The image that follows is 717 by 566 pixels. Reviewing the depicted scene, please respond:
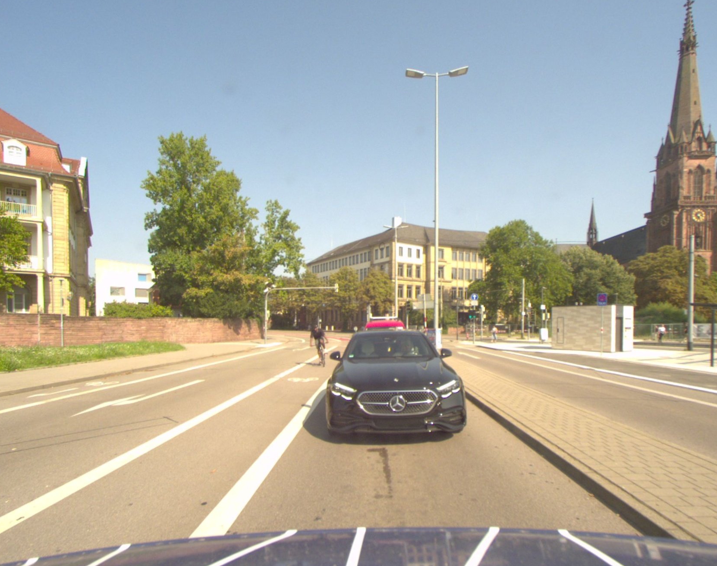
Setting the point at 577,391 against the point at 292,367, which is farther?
the point at 292,367

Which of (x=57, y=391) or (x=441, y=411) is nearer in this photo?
(x=441, y=411)

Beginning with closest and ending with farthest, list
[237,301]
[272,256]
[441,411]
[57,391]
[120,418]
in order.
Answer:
[441,411]
[120,418]
[57,391]
[237,301]
[272,256]

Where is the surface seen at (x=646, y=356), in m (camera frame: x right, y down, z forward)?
(16.17, 4.12, 21.50)

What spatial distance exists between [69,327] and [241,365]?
17.7 meters

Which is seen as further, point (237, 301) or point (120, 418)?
point (237, 301)

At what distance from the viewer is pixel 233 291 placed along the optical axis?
3889cm

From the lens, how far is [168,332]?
32255mm

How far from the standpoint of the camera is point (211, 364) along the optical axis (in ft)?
59.4

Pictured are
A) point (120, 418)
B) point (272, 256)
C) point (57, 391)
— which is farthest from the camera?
point (272, 256)

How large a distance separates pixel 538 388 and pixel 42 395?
13007 millimetres

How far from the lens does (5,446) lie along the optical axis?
5.66 metres

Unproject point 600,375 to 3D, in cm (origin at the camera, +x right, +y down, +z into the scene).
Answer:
(830, 318, 1307)

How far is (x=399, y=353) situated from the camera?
27.3ft

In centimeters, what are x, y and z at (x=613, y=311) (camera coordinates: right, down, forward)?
(1481, 174, 2259)

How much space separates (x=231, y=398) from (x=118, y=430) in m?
2.94

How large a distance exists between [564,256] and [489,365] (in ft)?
222

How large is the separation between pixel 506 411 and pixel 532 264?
66877 millimetres

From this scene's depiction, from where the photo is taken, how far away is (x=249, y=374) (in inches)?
556

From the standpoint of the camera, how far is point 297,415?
7.30 meters

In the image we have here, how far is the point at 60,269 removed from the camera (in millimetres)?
37168

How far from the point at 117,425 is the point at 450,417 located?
19.3 ft

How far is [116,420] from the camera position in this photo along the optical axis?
7.23m
